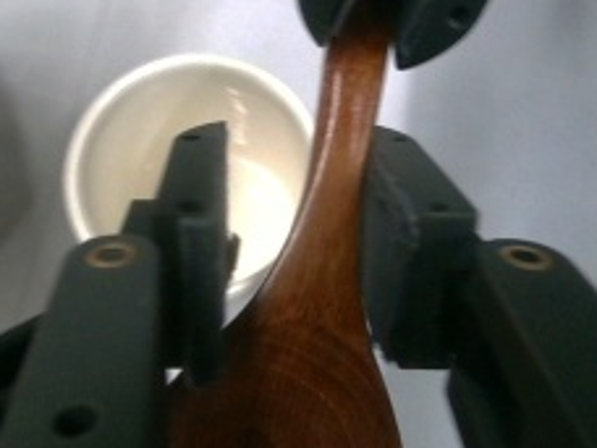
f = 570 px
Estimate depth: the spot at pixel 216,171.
93 mm.
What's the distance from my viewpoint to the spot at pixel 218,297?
80 mm.
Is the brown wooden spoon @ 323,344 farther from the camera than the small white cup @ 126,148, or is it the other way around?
The small white cup.
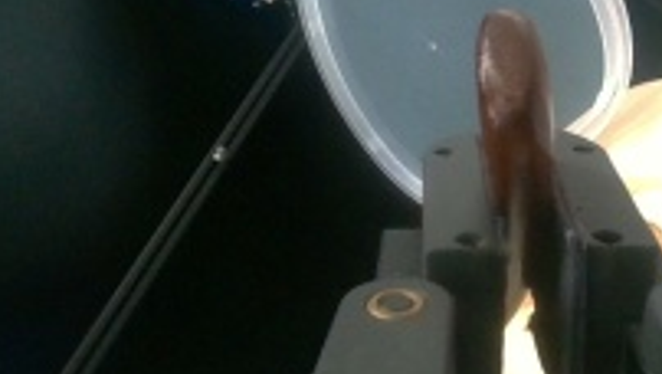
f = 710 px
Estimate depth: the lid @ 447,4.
233 mm.
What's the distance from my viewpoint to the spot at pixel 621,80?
185 mm.
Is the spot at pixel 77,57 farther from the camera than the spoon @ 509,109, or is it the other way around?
The spot at pixel 77,57.
